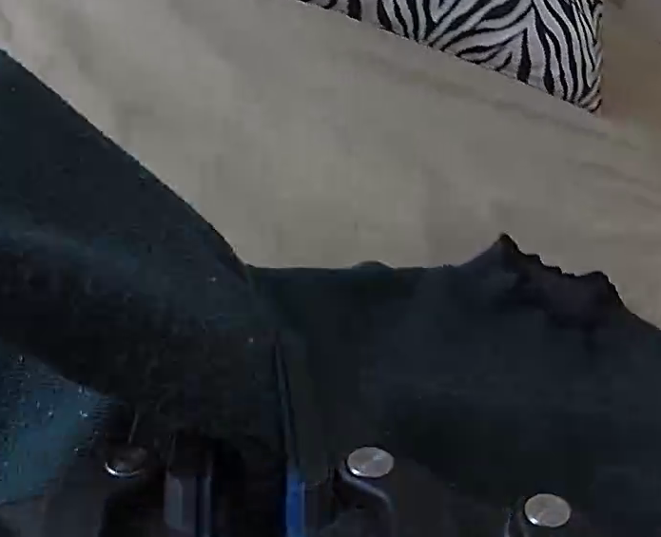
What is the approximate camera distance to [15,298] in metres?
0.07

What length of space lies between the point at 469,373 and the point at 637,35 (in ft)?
4.40

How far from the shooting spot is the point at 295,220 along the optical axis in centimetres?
32.1

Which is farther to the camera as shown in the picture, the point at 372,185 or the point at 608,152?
the point at 608,152

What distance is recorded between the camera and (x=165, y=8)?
0.46 m

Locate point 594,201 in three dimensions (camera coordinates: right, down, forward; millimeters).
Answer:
(240, -53, 486)

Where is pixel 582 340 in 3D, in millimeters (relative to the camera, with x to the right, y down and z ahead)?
(154, 47, 332)

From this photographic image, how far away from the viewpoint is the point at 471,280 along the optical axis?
0.32m

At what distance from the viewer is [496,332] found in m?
0.31

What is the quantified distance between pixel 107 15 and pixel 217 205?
0.770 ft

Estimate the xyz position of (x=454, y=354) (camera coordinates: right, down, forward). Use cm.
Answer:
(6.3, 4.4, 28.9)

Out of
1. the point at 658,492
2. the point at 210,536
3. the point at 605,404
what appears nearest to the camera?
the point at 210,536

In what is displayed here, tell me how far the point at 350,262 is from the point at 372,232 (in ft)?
0.11

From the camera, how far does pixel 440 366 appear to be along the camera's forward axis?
281mm

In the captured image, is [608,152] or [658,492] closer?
[658,492]

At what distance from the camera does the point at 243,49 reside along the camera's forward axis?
45.3 centimetres

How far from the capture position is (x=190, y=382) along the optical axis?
8.9 centimetres

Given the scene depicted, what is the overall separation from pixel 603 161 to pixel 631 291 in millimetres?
211

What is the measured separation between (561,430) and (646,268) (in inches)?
8.88

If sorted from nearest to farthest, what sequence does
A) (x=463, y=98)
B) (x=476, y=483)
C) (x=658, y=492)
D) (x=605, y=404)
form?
1. (x=476, y=483)
2. (x=658, y=492)
3. (x=605, y=404)
4. (x=463, y=98)

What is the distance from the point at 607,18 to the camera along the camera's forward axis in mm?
1235

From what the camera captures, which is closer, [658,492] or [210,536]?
[210,536]

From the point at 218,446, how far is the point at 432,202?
30.9 cm
